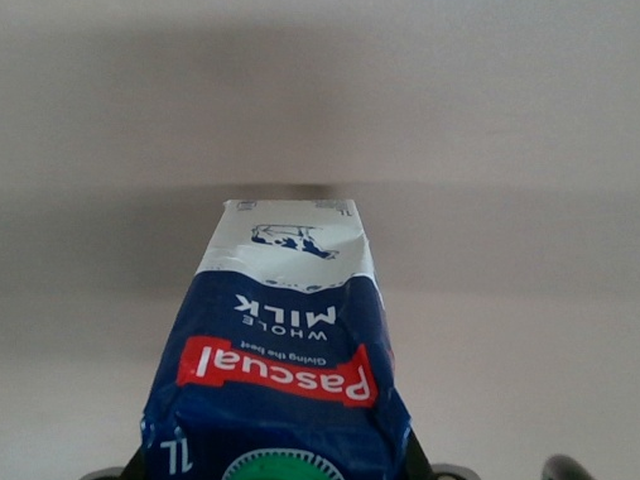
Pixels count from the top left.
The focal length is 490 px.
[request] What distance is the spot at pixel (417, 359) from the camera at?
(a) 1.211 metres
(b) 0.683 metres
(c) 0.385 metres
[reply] (c) 0.385 metres
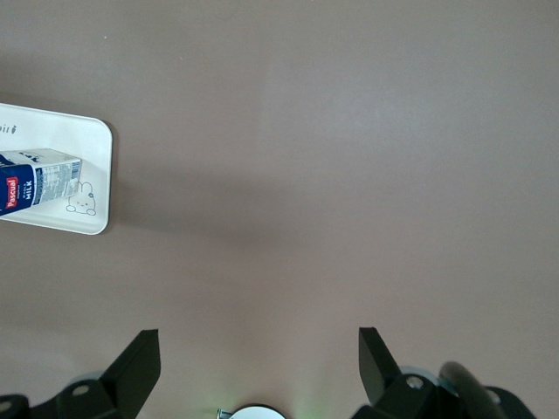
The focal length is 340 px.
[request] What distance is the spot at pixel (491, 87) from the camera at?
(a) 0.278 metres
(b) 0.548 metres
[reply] (b) 0.548 metres
